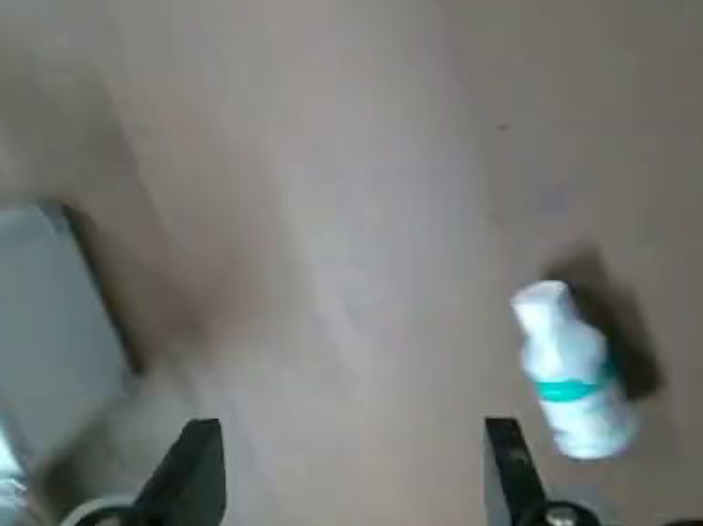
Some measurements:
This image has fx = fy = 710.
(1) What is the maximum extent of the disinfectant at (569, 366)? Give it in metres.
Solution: Approx. 0.106 metres.
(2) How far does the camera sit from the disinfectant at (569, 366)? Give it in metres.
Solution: Approx. 0.391 metres.
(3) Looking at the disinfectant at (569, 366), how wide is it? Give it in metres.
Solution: Approx. 0.044 metres.
